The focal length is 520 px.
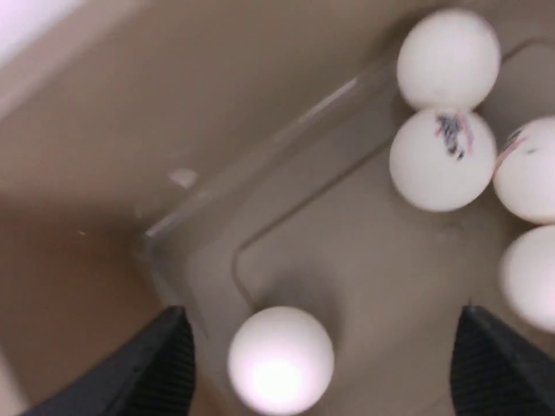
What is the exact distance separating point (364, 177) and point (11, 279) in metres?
0.131

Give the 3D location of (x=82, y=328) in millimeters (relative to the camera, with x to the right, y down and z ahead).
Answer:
(-64, 40, 178)

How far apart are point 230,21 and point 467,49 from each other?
83 mm

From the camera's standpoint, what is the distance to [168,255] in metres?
0.223

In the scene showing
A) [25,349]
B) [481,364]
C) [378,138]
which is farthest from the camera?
[378,138]

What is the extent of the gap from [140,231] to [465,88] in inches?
5.54

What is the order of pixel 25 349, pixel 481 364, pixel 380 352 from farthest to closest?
pixel 380 352 → pixel 25 349 → pixel 481 364

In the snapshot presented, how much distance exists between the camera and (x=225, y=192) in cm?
22.5

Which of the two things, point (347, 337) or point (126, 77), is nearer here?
point (126, 77)

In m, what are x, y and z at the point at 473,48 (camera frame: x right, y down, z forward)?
(0.069, -0.056, 0.182)

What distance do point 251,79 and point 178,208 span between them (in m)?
0.065

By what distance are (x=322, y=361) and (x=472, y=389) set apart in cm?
8.0

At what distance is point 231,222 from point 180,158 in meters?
0.035

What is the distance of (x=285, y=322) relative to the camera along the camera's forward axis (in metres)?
0.183

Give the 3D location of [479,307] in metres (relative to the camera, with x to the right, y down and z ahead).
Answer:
(0.044, 0.022, 0.111)

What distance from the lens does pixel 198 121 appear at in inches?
7.74

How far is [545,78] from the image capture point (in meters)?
0.210

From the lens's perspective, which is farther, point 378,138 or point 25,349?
point 378,138

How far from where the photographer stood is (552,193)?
169mm

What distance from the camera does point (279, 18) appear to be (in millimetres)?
182

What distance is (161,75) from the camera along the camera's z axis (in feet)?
0.567

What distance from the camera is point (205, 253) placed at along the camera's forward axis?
8.64 inches

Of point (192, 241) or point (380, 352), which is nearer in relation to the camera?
point (380, 352)
